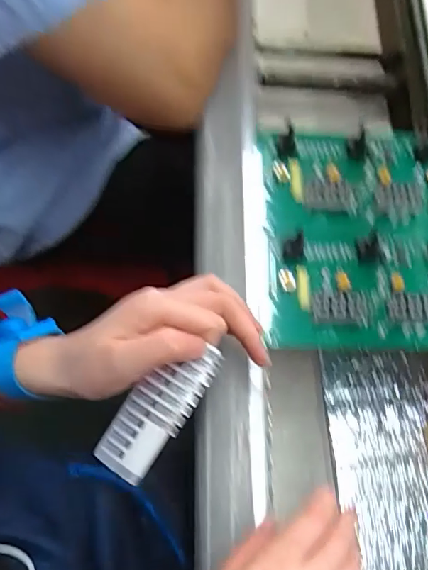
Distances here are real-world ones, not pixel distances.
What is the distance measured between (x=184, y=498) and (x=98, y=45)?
386mm

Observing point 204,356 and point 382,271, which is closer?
point 204,356

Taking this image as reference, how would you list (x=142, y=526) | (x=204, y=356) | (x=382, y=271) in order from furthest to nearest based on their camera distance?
(x=142, y=526) → (x=382, y=271) → (x=204, y=356)

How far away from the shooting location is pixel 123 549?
1.336 feet

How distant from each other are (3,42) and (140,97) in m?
0.09

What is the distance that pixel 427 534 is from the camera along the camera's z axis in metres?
0.35

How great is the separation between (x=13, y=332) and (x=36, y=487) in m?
0.16

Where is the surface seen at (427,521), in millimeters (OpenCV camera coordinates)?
(188, 207, 358)

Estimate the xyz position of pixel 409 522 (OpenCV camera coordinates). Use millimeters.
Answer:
(171, 208, 359)

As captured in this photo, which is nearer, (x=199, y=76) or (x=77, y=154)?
(x=199, y=76)

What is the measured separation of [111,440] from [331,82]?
474 mm

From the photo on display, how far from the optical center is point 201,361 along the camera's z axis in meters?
0.27

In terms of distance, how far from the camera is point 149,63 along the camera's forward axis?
389 millimetres

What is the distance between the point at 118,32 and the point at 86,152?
0.801 ft

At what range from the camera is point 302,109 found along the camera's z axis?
0.59m

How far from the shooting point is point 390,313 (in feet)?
1.15

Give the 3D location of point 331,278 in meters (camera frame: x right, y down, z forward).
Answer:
(0.093, 0.001, 0.371)

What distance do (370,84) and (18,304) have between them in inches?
17.79

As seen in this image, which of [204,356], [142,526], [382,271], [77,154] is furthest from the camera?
[77,154]

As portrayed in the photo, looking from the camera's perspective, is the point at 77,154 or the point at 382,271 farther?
the point at 77,154

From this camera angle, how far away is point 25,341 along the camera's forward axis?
30.4cm

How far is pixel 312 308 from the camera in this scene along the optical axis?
0.35 metres

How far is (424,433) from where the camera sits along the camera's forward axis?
402mm
